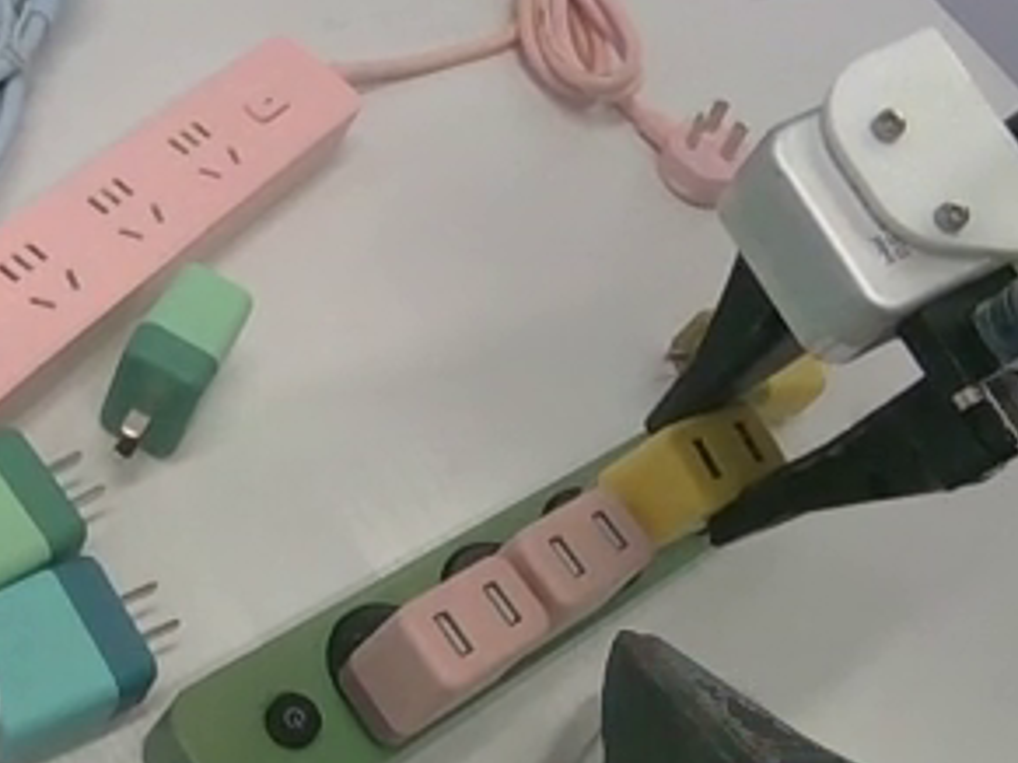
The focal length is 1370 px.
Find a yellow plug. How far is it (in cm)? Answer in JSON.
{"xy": [694, 467], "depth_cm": 37.9}
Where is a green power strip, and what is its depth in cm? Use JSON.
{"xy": [267, 740], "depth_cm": 36.5}
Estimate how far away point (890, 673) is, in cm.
49.2
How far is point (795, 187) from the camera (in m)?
0.24
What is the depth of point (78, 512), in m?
0.38
